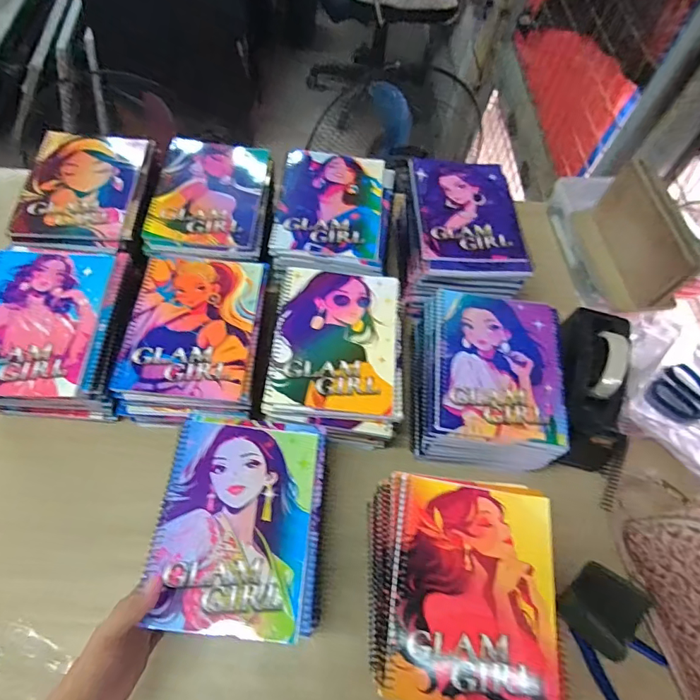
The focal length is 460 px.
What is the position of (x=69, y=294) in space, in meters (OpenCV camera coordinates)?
(-0.353, -0.069, 0.564)

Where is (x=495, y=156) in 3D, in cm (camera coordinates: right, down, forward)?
(53.3, -71.1, 177.3)

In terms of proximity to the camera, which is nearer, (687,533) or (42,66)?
(687,533)

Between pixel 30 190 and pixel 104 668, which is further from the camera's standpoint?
pixel 30 190

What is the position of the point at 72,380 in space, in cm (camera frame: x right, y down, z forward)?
(-31.5, 3.5, 50.6)

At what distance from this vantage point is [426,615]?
1.403 feet

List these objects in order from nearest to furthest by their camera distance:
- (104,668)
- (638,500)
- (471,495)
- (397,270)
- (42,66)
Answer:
(104,668)
(471,495)
(638,500)
(397,270)
(42,66)

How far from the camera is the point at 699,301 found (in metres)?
0.853

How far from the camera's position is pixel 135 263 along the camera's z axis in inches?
25.27

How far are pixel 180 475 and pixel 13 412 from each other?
305 millimetres

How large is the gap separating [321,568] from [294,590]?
132 mm

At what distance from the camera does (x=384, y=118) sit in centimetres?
112.8

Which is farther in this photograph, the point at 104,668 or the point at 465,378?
the point at 465,378

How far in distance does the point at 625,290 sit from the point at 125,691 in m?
0.824

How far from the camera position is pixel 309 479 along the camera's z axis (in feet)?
1.565

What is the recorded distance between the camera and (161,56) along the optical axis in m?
2.090

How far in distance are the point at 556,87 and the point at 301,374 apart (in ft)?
4.118

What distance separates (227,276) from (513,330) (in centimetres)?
37.8

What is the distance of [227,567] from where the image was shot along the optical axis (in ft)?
1.400

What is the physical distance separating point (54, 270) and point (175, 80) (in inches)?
77.78

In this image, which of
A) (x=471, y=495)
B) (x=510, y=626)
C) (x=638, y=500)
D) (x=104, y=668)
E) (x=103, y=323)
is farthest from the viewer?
(x=638, y=500)

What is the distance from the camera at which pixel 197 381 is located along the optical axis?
20.58 inches

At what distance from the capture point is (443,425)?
0.526 metres
